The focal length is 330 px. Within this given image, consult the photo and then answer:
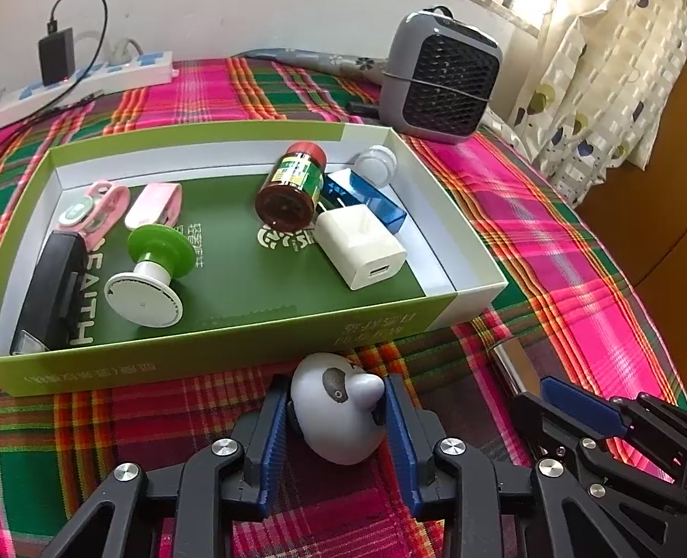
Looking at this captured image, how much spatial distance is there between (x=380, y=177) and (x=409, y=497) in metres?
0.19

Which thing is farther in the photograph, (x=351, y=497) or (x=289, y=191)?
(x=289, y=191)

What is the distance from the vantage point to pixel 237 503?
6.1 centimetres

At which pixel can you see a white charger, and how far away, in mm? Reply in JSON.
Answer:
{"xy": [363, 247], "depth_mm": 160}

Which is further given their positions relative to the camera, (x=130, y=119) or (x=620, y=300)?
(x=620, y=300)

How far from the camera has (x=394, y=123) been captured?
29.6 centimetres

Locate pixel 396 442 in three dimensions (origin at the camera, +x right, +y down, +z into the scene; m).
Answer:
(0.016, 0.046, 0.086)

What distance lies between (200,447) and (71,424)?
0.190 ft

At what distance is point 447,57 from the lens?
245mm

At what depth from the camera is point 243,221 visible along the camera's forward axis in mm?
178

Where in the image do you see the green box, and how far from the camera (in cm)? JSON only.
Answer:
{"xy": [206, 357], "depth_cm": 10.9}

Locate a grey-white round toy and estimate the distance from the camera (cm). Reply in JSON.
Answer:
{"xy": [341, 428], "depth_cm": 10.2}

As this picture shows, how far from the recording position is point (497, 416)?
14.3 cm

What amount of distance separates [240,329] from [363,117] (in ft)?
0.96

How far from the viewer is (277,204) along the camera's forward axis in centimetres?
16.7

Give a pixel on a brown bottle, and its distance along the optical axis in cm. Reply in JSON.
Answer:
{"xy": [293, 185], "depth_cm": 16.0}

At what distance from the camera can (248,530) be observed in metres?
0.09

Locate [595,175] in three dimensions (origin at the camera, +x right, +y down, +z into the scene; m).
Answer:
(0.693, -0.295, 0.691)

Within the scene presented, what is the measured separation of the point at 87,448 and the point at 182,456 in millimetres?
42

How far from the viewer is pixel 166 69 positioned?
0.28m

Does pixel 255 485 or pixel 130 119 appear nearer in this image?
pixel 255 485

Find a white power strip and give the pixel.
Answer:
(82, 87)

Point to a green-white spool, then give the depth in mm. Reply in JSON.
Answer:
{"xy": [149, 276], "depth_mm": 105}
